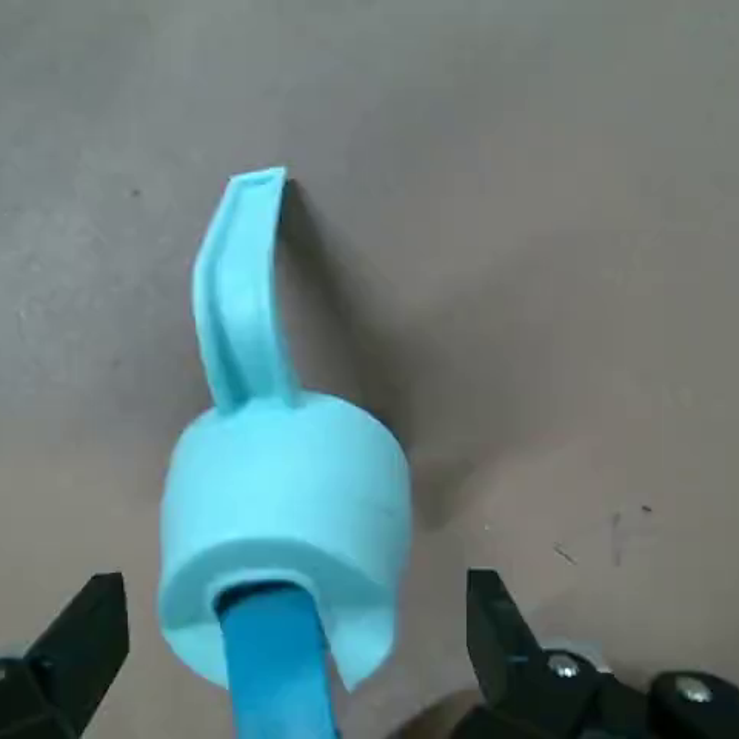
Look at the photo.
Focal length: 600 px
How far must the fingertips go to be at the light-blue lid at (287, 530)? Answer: 1.6 inches
